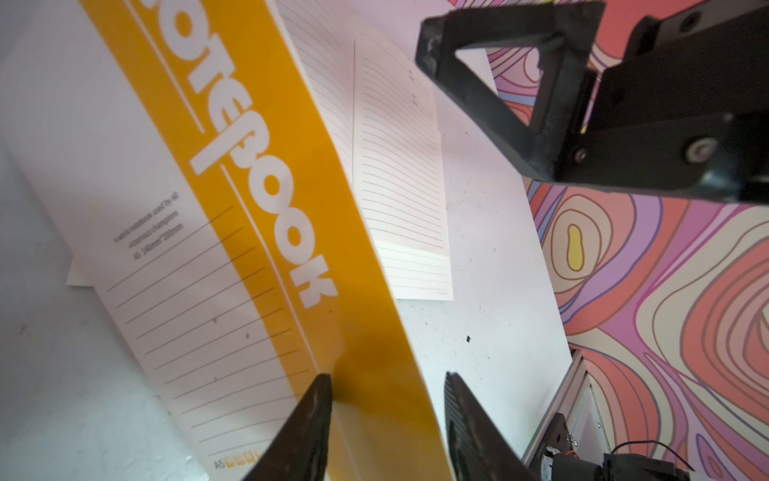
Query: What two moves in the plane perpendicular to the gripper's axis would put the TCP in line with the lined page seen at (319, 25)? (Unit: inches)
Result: 2.6 in left, 5.6 in up.
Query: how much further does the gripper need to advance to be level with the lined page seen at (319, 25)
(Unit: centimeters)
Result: 26.3 cm.
